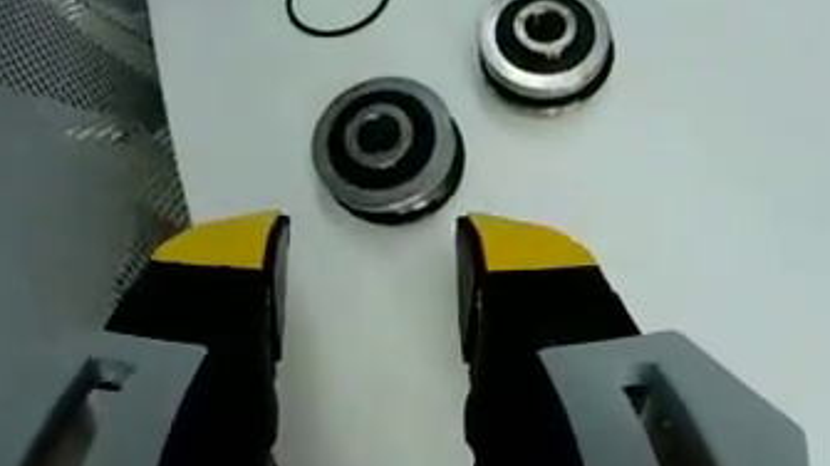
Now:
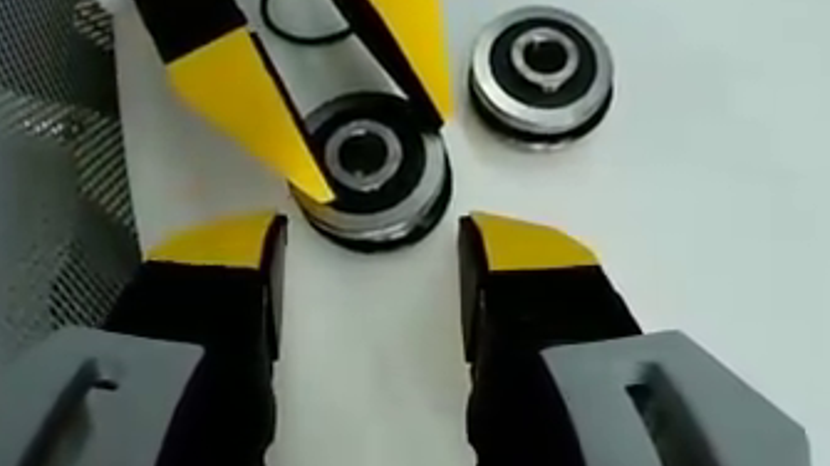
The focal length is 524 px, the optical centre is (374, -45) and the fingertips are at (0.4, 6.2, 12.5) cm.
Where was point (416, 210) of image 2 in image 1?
[431, 182]
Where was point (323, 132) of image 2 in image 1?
[342, 118]
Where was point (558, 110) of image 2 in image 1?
[561, 75]
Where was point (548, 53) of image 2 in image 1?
[548, 23]
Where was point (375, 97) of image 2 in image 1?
[388, 82]
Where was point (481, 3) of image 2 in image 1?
out of view
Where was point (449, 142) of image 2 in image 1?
[460, 115]
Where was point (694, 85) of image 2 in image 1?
[693, 42]
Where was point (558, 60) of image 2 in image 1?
[558, 29]
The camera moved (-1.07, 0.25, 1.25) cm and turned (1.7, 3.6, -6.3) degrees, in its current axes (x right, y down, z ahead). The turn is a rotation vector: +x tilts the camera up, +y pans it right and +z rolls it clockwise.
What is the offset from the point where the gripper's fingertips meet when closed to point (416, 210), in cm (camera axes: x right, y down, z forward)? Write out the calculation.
Same point in image 1: (431, 182)
Lens distortion: large, but it has little effect on this depth
Without the rotation = (431, 182) rotated by (-1.7, -3.6, 6.3) degrees = (372, 203)
Disparity in x = 372 - 416 = -44 px
Pixels from centre = 372 - 374 = -2 px
Depth = (focal length * move right - pixels from centre * move ahead) / disparity = (524 * (-1.07) - (-2) * 1.25) / (-44) = (-560.68 - (-2.5)) / (-44) = -558.18 / (-44) = 12.7 cm
Right of the camera: about 1.1 cm
Down from the camera: about 6.7 cm
From the fingertips = (right, down, depth) - fingertips = (1.1, 6.7, 12.7) - (0.4, 6.2, 12.5) = (0.7, 0.5, 0.2) cm
Between the fingers? yes
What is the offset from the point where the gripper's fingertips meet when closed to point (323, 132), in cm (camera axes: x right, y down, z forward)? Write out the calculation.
Same point in image 1: (342, 118)
Lens distortion: small
Without the rotation = (342, 118) rotated by (-1.7, -3.6, 6.3) degrees = (289, 130)
Disparity in x = 289 - 323 = -34 px
Pixels from centre = 289 - 374 = -85 px
Depth = (focal length * move right - pixels from centre * move ahead) / disparity = (524 * (-1.07) - (-85) * 1.25) / (-34) = (-560.68 - (-106.25)) / (-34) = -454.43 / (-34) = 13.4 cm
Right of the camera: about -1.4 cm
Down from the camera: about 4.7 cm
From the fingertips = (right, down, depth) - fingertips = (-1.4, 4.7, 13.4) - (0.4, 6.2, 12.5) = (-1.8, -1.5, 0.9) cm
Between the fingers? maybe
